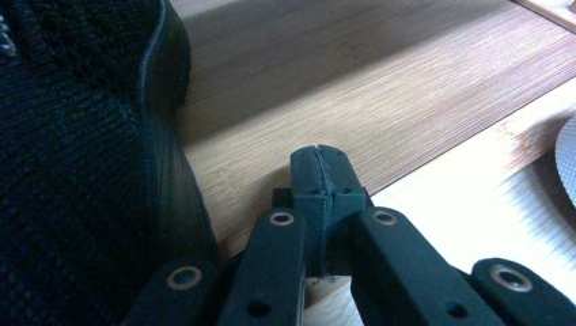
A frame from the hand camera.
Query: Camera-to-pixel [529, 59] range? [millimeters]
Result: 151 mm
Query: Camera-to-pixel [453, 118] range? [millimeters]
Result: 132 mm
Query: Camera-to-pixel [302, 203] range? [millimeters]
Result: 75 mm
Query: Camera-to-pixel [298, 33] range? [millimeters]
Result: 170 mm
Query: Camera-to-pixel [226, 184] range? [millimeters]
Result: 119 mm
Query: Camera-to-pixel [504, 88] range? [millimeters]
Result: 141 mm
Query: How distant is pixel [529, 59] from pixel [298, 33]? [millimeters]
Result: 122 mm
